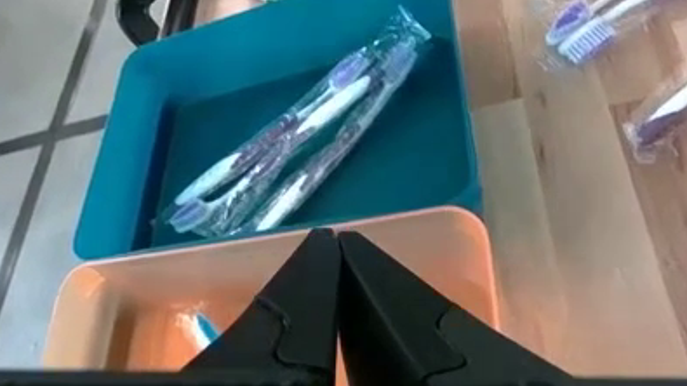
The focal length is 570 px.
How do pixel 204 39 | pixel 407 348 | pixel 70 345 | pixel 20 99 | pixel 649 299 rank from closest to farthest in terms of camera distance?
pixel 407 348
pixel 649 299
pixel 70 345
pixel 204 39
pixel 20 99

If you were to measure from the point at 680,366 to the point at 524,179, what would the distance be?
0.385ft

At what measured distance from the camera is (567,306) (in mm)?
295

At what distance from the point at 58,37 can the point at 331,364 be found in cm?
294.9

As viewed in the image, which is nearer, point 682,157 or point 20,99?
point 682,157

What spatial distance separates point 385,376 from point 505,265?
0.256m

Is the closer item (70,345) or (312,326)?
(312,326)

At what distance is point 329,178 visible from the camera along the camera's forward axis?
38.5cm

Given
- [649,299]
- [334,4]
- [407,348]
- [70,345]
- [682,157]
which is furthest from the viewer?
[334,4]

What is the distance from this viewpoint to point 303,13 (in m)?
0.397

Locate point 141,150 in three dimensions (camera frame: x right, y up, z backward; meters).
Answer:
(-0.159, 0.033, -0.427)

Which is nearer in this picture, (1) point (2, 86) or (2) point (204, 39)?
(2) point (204, 39)

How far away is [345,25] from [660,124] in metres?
0.206

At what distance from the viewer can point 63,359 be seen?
33.3 cm

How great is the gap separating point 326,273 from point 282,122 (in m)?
0.322

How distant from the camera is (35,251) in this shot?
184.7cm

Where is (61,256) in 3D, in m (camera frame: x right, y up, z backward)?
(-0.933, -0.212, -1.784)

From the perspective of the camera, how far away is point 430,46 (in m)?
0.399

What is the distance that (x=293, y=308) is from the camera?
7.3cm

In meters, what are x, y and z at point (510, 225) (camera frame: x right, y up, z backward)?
(0.092, -0.018, -0.326)

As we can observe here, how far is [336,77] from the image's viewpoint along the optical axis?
1.273 feet

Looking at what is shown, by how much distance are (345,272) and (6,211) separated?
7.637ft

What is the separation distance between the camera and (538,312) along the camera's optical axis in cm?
29.9
